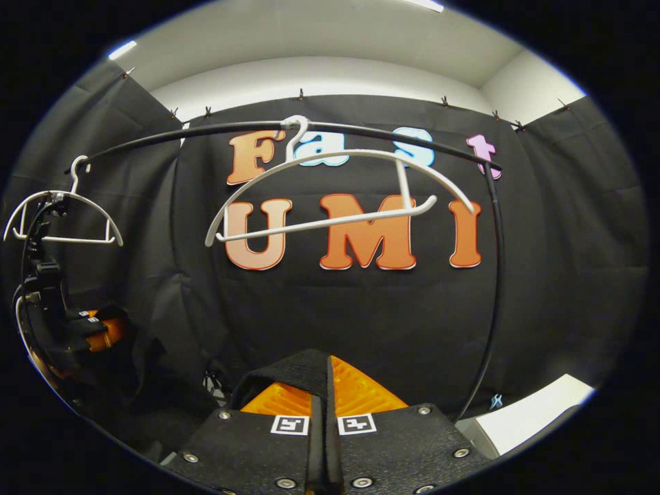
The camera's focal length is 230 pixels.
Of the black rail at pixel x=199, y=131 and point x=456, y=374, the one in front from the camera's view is the black rail at pixel x=199, y=131.
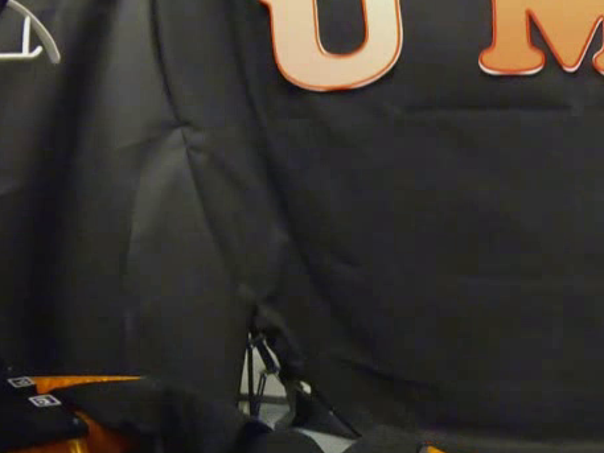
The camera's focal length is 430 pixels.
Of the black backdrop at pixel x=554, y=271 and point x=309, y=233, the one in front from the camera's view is the black backdrop at pixel x=554, y=271.
